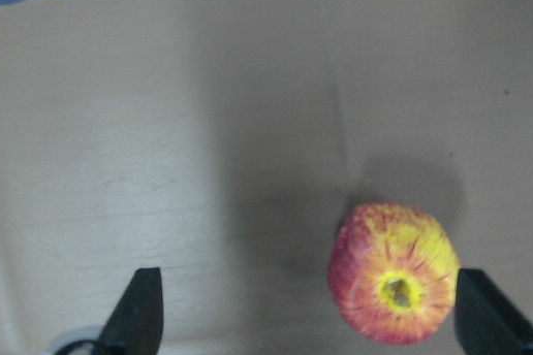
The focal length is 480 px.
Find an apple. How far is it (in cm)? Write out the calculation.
Pixel: (393, 269)
Edge pixels: (379, 341), (407, 206)
Size in pixels = √((407 - 379)² + (341 - 206)²) = 138 px
True size ≈ 7.6 cm
Distance = focal length · true size / size in pixels = 480 · 7.6 / 138 = 26.4 cm
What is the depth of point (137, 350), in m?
0.12
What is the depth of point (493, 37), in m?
0.30
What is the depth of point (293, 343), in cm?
33.6
